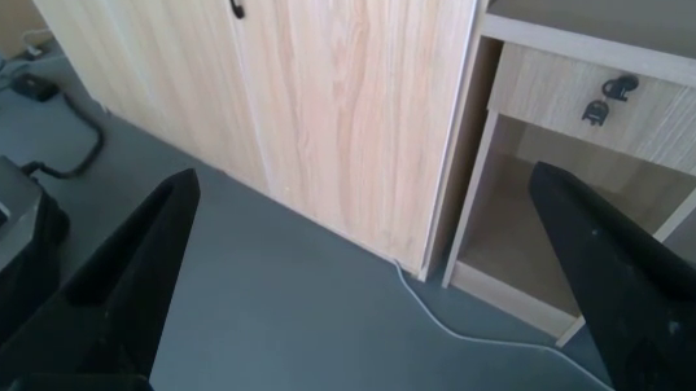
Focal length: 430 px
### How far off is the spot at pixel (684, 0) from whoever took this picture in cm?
51.0 centimetres

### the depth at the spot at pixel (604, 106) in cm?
50.7 centimetres

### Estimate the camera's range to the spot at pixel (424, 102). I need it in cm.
63.6 centimetres

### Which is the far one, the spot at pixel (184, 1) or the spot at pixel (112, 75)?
the spot at pixel (112, 75)

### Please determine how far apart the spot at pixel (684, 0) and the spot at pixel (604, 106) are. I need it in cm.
14.8 centimetres

